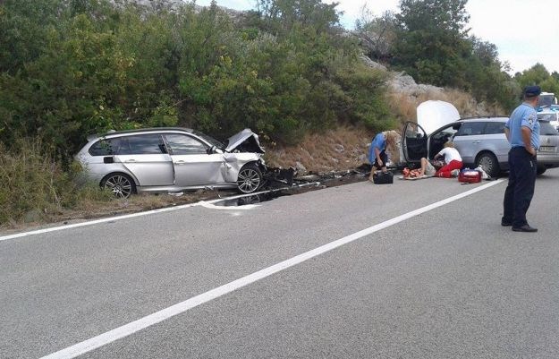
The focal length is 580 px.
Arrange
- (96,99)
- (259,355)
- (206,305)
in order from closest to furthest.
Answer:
(259,355)
(206,305)
(96,99)

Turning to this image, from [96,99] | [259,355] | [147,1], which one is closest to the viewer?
[259,355]

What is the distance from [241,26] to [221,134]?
14956mm

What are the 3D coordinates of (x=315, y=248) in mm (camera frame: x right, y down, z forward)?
(480, 925, 7840)

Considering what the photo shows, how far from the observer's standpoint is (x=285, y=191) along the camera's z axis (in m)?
14.0

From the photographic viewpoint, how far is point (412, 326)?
5020 mm

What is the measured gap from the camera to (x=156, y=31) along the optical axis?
16.2 m

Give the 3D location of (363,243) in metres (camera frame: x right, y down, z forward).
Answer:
(1.17, 0.89, 8.09)

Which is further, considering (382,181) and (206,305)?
(382,181)

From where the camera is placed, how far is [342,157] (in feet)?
69.8

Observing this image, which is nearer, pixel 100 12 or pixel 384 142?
pixel 384 142

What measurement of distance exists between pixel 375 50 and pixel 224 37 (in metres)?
26.7

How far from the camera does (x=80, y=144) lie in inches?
521

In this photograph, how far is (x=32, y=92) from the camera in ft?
40.9

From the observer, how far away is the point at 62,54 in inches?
504

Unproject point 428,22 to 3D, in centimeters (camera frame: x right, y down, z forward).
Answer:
(1015, -1064, 3969)

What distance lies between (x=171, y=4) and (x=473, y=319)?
91.6 feet

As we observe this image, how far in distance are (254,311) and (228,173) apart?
8.01 m

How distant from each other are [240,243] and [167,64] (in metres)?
9.44

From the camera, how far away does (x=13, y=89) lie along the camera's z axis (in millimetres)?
12461

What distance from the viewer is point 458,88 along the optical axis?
127ft

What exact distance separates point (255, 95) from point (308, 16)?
16008mm

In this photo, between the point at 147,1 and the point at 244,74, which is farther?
the point at 147,1
